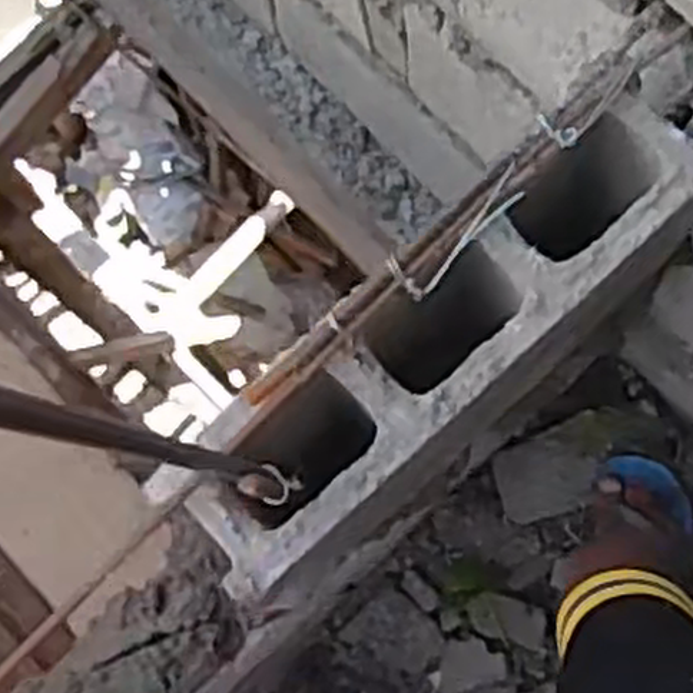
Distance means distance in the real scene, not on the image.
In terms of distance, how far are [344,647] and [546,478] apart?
11.58 inches

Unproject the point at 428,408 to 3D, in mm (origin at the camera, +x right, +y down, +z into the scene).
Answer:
(47, 35, 624)

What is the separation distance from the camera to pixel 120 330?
257.3 centimetres

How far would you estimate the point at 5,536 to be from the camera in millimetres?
1927

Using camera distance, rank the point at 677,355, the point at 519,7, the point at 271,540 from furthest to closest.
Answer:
the point at 677,355 > the point at 519,7 > the point at 271,540

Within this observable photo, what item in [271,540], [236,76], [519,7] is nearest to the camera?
[271,540]

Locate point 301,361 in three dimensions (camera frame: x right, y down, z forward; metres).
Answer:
(-0.025, 0.009, 0.618)

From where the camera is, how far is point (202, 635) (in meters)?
0.792

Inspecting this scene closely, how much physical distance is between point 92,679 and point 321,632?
47.4 cm

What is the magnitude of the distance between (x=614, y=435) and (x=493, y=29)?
488mm

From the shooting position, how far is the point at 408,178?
1321 mm

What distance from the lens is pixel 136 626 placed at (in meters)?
0.790

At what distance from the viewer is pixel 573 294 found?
0.625 metres

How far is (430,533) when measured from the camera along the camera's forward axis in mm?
1177

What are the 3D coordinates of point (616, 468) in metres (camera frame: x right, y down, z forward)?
(0.282, 0.128, 1.131)

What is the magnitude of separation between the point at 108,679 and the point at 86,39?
1.395 meters

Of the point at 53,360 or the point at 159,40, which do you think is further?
the point at 53,360

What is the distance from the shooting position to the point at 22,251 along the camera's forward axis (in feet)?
6.903

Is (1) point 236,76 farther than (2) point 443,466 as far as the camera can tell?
Yes

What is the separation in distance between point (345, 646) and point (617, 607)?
23.24 inches

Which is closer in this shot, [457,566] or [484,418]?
[484,418]

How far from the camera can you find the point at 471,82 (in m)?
0.975

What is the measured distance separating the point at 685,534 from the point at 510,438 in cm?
20.6
